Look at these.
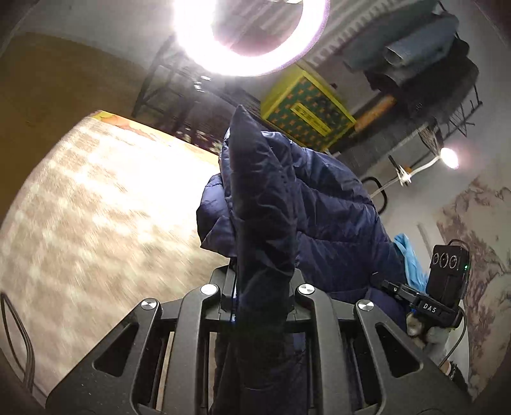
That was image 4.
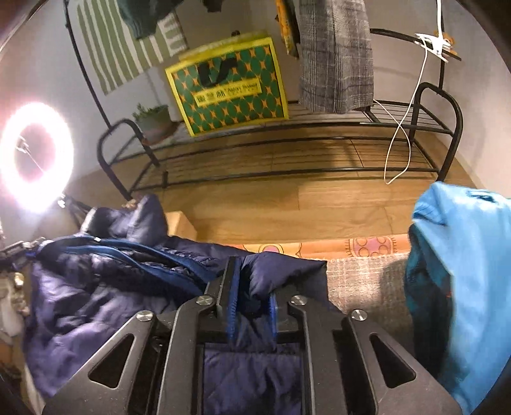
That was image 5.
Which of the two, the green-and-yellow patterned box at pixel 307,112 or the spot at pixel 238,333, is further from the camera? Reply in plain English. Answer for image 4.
Probably the green-and-yellow patterned box at pixel 307,112.
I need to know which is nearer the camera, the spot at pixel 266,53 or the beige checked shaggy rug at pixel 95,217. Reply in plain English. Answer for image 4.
It's the beige checked shaggy rug at pixel 95,217.
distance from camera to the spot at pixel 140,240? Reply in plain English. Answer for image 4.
15 cm from the camera.
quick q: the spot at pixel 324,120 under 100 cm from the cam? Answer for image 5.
yep
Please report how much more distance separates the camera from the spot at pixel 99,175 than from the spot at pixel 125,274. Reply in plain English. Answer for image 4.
I'd say 3 cm.
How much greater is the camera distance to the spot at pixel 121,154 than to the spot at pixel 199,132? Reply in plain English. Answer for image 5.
Something like 20 cm.
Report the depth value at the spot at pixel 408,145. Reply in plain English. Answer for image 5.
That's 72 cm.
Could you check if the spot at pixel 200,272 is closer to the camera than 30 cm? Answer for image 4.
yep
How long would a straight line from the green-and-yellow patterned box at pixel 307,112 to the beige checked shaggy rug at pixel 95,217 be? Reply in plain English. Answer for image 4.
It comes to 78 cm.
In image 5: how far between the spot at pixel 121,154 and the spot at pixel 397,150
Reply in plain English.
Around 137 cm, point to point.
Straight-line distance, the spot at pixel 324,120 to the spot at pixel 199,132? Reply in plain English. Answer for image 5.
roughly 42 cm
